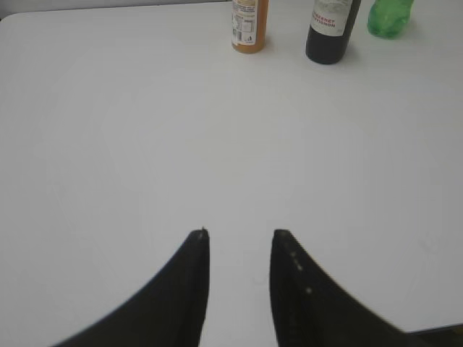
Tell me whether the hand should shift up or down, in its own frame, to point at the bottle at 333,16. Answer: Up
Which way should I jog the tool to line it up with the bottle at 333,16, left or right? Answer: Right
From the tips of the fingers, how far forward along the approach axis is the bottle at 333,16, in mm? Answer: 359 millimeters
